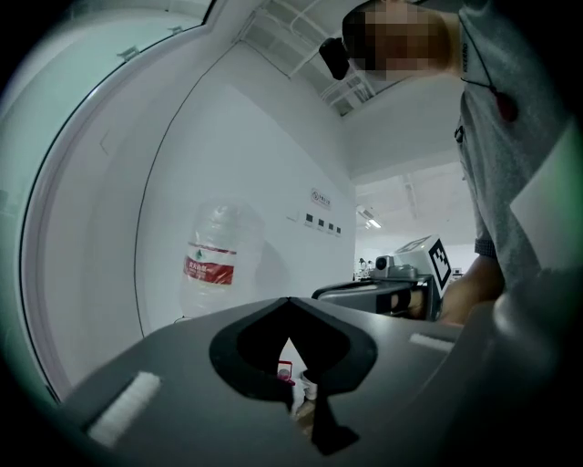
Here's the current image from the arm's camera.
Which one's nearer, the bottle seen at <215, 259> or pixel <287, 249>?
bottle seen at <215, 259>
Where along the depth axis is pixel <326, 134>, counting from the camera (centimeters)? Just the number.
139.9
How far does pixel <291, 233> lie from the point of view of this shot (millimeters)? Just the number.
876
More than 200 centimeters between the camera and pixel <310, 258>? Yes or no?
no
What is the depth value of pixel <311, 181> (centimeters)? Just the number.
107.8
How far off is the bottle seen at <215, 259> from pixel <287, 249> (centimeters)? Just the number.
52.7
